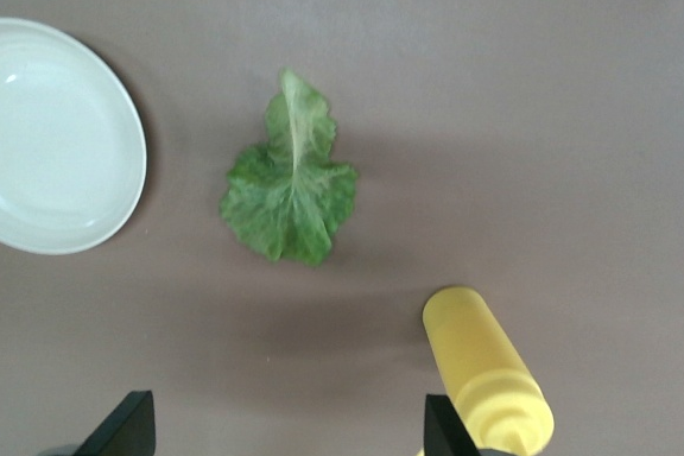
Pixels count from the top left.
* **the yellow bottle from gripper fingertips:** 0.191 m
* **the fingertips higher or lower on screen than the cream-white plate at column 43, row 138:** lower
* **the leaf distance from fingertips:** 0.268 m
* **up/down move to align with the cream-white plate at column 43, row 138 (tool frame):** 0.120 m up
